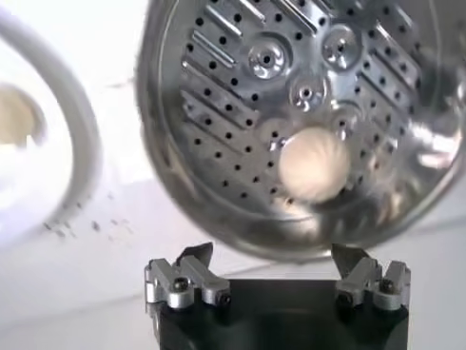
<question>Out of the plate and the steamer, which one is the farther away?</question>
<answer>plate</answer>
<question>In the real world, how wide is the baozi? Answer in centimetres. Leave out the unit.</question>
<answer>7</answer>
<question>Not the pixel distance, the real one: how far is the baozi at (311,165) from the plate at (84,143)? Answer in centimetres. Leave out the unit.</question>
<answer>33</answer>
